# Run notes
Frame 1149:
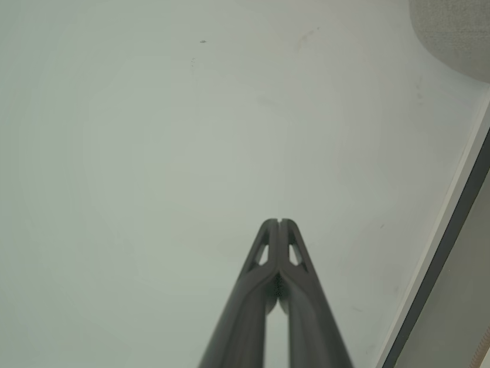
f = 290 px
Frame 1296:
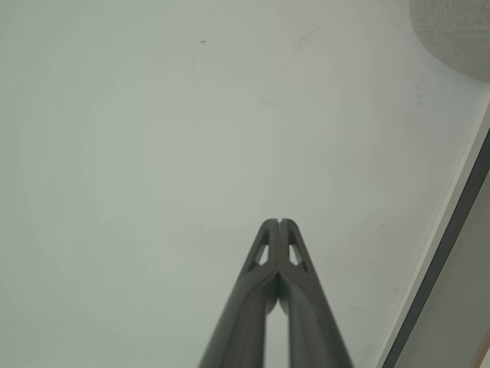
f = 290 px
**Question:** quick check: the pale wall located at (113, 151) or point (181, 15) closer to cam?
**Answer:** point (181, 15)

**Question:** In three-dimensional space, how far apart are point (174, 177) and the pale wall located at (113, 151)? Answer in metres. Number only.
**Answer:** 0.116

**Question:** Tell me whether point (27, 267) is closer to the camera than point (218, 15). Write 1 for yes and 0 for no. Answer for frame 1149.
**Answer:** 0

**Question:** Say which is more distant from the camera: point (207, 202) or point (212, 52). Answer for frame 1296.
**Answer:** point (207, 202)

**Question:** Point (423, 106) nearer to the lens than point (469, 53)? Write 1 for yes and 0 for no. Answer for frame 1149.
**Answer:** 0

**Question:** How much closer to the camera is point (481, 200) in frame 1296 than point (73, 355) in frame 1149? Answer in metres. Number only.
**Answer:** 0.268

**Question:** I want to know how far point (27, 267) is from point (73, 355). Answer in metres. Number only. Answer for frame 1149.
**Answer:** 0.323

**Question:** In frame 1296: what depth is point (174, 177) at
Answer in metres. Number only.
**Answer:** 0.598

